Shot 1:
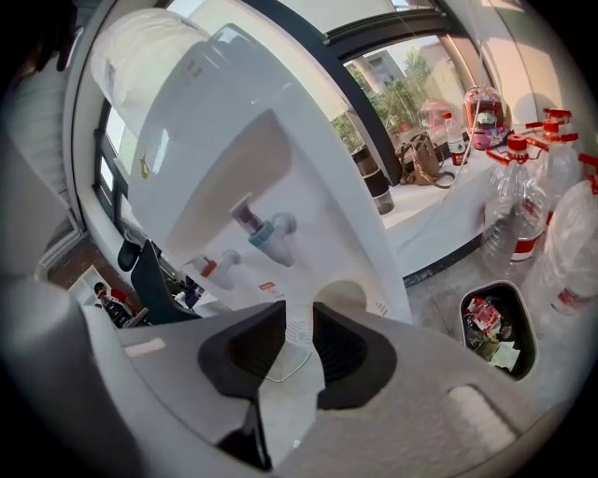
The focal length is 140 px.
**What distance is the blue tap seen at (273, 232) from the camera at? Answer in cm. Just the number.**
12.0

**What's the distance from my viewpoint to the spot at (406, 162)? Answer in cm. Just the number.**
52.4

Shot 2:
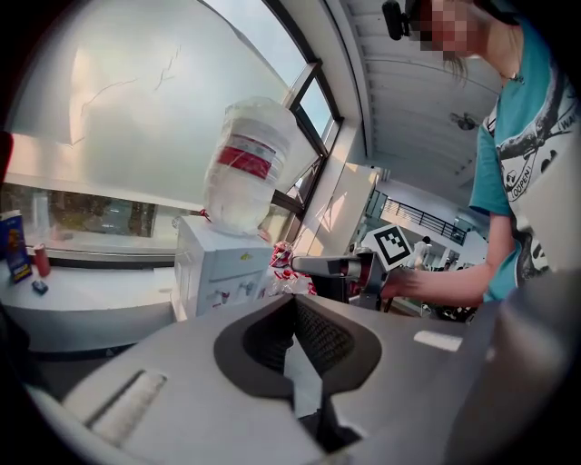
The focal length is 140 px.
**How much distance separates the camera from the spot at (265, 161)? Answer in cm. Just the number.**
38.3

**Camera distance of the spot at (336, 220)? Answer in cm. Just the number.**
159.6

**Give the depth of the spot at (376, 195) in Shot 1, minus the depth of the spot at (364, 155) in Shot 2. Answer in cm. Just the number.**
-191.3

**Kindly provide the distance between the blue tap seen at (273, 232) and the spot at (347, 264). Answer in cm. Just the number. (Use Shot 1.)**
11.1

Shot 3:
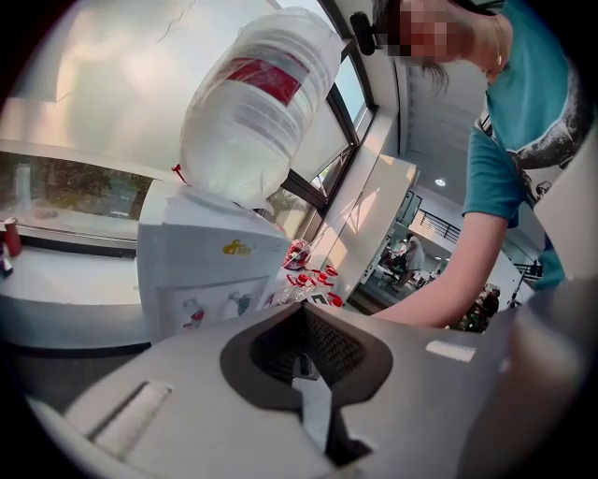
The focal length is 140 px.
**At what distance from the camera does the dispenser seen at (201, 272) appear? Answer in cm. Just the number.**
19.2

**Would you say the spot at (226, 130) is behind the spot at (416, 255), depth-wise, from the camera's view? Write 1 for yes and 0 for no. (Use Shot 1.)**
0

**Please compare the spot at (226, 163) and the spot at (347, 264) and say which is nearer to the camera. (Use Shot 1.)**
spot at (226, 163)

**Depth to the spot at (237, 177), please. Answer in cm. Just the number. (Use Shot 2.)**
36.4

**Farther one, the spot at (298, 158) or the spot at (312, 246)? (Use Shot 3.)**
spot at (312, 246)

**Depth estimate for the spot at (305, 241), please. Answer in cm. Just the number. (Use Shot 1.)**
16.7

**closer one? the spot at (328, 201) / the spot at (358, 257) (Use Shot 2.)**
spot at (358, 257)

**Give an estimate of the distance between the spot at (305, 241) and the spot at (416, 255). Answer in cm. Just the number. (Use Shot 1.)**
53.4

